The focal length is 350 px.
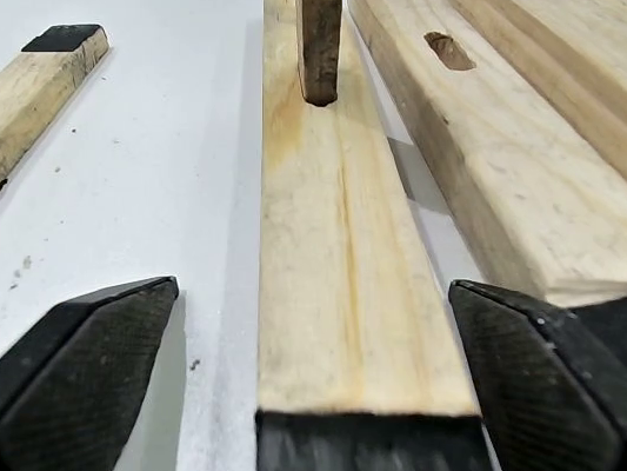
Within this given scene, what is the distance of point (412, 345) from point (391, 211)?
3.5 cm

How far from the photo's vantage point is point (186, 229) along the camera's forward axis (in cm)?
12.1

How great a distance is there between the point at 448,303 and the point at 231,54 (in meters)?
0.172

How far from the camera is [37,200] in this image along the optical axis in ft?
0.422

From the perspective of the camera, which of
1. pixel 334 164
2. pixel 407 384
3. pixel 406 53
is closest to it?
pixel 407 384

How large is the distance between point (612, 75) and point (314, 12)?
0.335 ft

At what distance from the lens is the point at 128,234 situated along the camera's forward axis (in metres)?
0.119

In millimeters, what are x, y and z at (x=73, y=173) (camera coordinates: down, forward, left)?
(-22, 138, 89)

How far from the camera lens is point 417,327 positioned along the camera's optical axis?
0.071 m

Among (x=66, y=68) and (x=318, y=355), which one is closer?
(x=318, y=355)

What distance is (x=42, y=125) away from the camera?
155 millimetres

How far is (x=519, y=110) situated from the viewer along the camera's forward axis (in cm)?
12.6

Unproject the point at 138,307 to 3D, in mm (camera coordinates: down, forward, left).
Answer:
(16, 79, 39)

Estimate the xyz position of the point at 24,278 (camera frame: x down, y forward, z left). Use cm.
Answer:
(1.3, 10.8, 8.6)

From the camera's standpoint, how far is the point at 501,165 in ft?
0.346

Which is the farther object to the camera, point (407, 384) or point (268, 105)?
point (268, 105)

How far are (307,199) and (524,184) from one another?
0.200ft

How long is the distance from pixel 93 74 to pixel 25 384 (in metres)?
0.177

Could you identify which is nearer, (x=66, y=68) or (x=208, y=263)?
(x=208, y=263)

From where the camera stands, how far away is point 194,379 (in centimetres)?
8.8

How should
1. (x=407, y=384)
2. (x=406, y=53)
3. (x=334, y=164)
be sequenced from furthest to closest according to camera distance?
(x=406, y=53), (x=334, y=164), (x=407, y=384)

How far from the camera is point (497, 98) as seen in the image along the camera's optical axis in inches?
5.16

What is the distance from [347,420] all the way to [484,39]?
17.4cm
